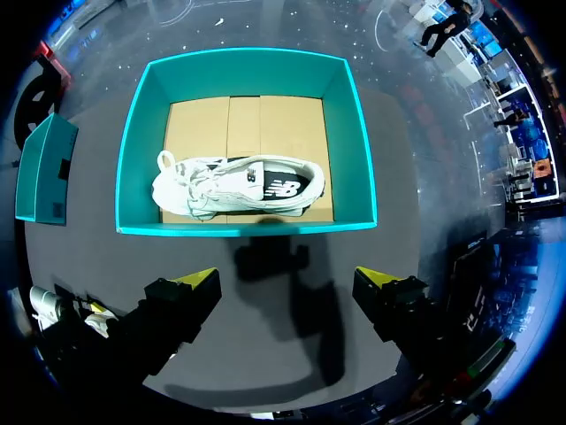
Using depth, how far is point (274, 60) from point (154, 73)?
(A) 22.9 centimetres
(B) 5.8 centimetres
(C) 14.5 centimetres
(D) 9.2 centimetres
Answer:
A
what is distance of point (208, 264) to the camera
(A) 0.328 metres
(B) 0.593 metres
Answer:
A
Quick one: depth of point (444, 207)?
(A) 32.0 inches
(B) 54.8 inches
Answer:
B
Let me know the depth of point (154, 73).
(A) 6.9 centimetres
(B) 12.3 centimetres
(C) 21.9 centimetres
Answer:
C
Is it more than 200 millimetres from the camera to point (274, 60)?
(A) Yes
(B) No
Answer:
A
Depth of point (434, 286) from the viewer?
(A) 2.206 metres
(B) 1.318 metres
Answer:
B
